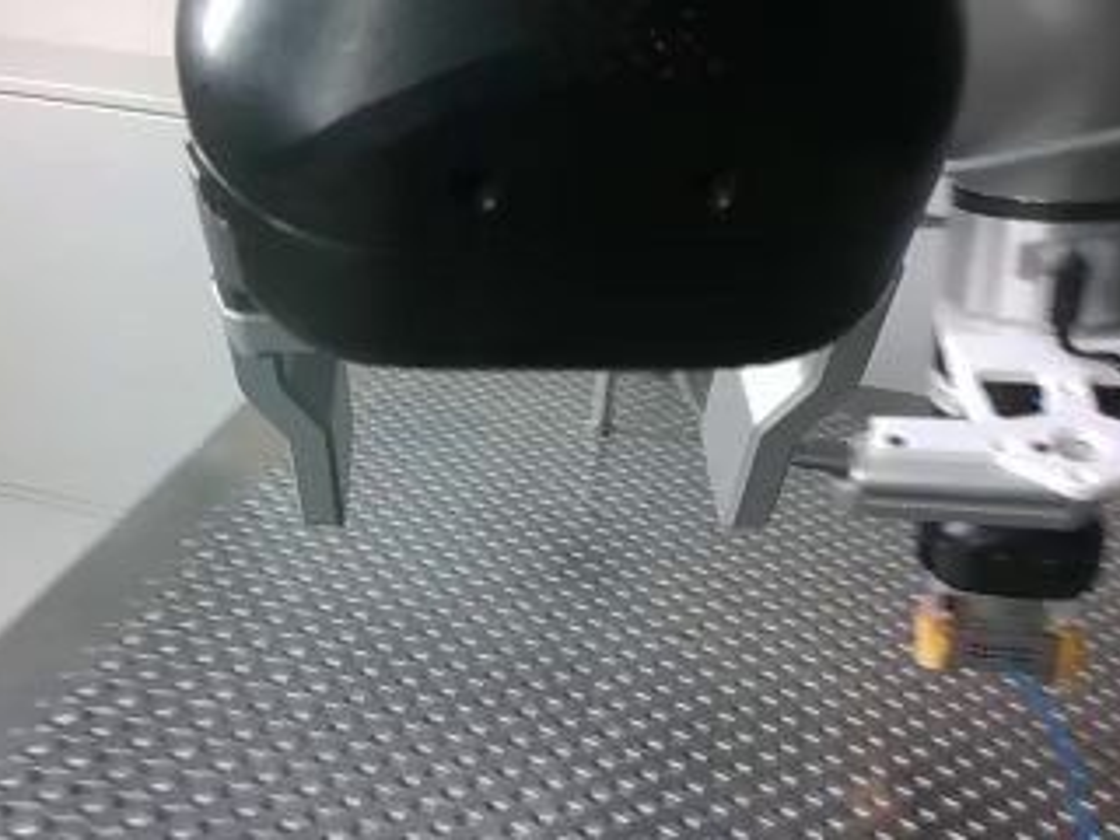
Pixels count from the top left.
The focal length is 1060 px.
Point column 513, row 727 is 0.000 m above the table.
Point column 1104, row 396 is 0.205 m above the table.
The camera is 0.356 m above the table.
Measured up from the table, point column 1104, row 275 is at 0.238 m.
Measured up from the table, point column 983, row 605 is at 0.081 m.
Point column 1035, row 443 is 0.194 m above the table.
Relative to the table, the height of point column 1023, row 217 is 0.254 m.
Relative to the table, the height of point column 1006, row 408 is 0.198 m.
